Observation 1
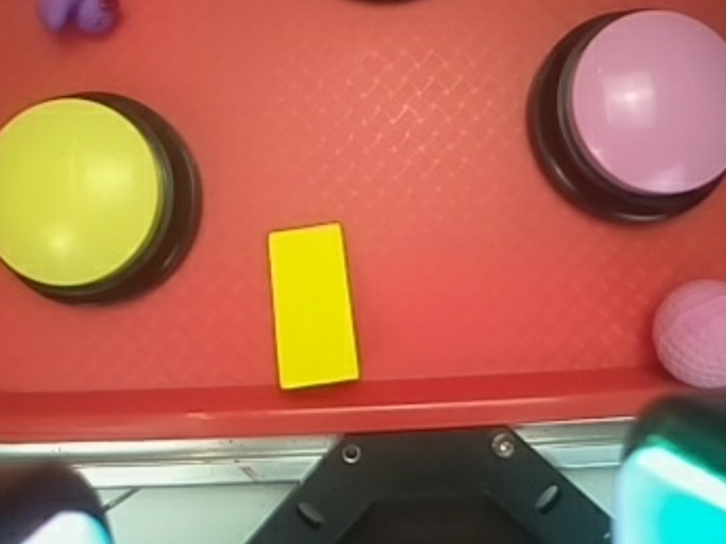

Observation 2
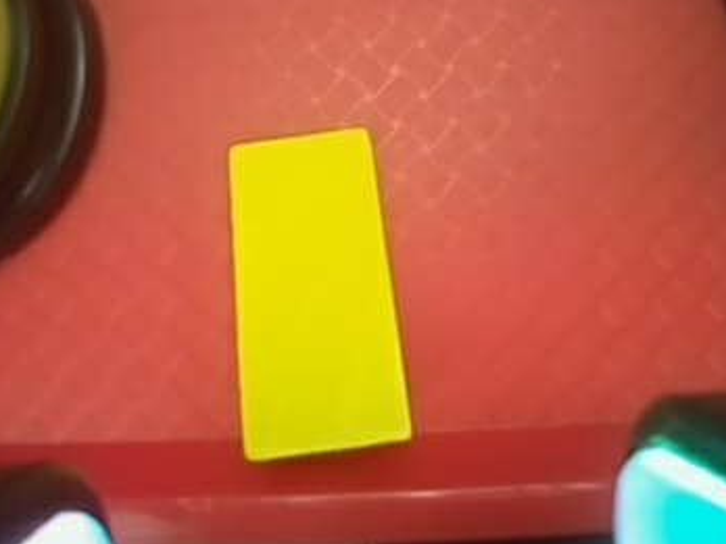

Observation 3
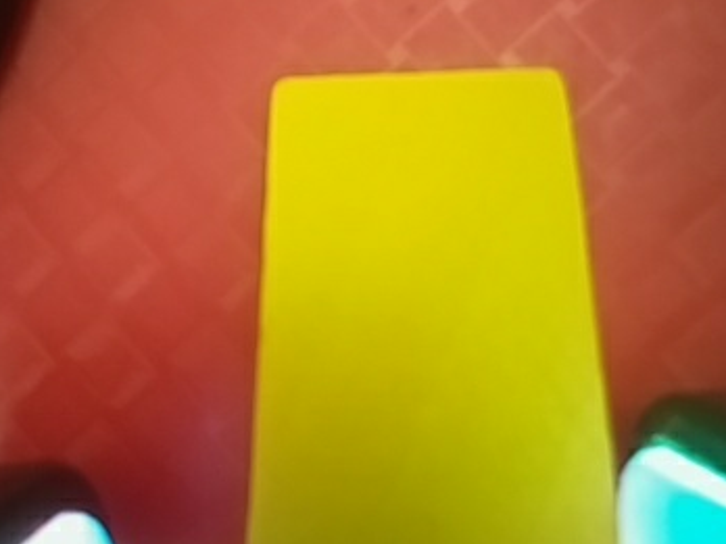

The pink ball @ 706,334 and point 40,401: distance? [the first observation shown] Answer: 25.6 cm
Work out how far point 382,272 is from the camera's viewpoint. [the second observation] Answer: 12.8 cm
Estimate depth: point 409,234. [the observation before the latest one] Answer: 14.3 cm
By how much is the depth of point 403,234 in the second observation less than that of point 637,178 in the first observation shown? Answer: 10.5 cm
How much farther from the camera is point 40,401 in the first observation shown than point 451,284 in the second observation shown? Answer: 13.1 cm
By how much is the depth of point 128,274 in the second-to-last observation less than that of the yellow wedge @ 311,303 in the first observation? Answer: 12.0 cm
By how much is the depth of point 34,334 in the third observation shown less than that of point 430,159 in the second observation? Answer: 7.1 cm
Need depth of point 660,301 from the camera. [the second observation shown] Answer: 14.2 cm
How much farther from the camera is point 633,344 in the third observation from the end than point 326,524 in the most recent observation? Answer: 22.4 cm
